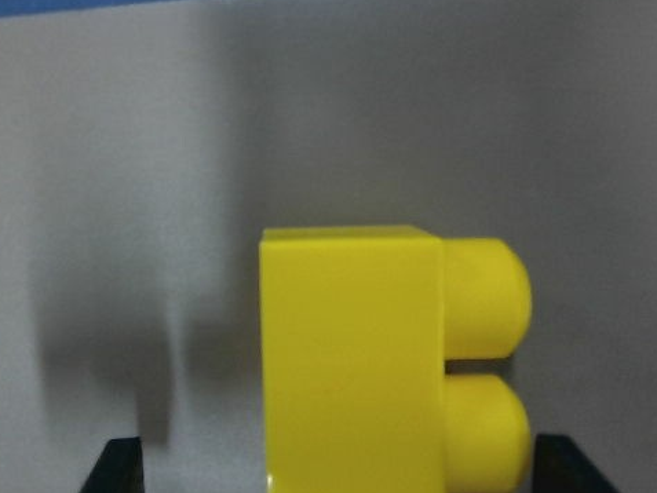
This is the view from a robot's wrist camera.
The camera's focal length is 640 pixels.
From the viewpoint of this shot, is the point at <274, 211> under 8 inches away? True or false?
true
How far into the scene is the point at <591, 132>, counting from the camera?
Roughly 6.3 inches from the viewpoint.
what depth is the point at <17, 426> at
About 6.3 inches.
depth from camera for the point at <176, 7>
It's 6.0 inches away.
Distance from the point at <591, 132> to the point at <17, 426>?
Just about 6.3 inches.
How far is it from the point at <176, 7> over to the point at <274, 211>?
It's about 2.2 inches.
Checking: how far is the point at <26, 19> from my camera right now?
The point at <26, 19> sits about 5.9 inches away.
